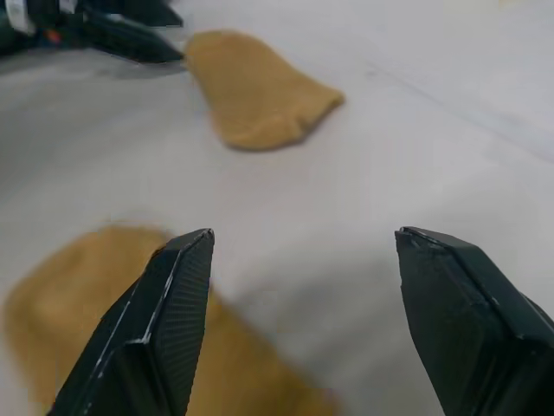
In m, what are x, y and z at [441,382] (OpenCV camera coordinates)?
(0.036, 0.037, 0.072)

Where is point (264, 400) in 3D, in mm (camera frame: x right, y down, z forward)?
(-3, 65, 116)

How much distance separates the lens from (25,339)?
138 mm

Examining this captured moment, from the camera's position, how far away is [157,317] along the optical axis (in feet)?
0.203

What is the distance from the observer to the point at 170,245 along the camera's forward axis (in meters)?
0.083

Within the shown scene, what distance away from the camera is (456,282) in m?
0.067

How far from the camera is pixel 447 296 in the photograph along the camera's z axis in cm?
6.9

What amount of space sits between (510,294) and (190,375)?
0.068 meters

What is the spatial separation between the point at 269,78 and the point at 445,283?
226 millimetres

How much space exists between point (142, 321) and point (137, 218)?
0.419 feet

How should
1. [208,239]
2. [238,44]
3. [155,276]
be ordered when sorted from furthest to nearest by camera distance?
1. [238,44]
2. [208,239]
3. [155,276]

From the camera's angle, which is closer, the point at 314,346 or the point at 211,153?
the point at 314,346

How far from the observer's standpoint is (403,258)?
96mm

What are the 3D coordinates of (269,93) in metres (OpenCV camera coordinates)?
(-0.002, -0.085, 0.249)

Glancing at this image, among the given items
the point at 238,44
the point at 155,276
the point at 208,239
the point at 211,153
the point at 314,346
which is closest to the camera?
the point at 155,276

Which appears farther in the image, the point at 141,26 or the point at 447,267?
the point at 141,26

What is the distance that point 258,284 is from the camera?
0.149m

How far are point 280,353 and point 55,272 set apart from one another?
0.359ft

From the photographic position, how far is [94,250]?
16.2 cm

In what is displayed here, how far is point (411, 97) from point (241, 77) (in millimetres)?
126

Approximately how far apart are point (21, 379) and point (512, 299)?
6.35 inches

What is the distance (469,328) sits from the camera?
0.063m

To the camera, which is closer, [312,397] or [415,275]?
[415,275]
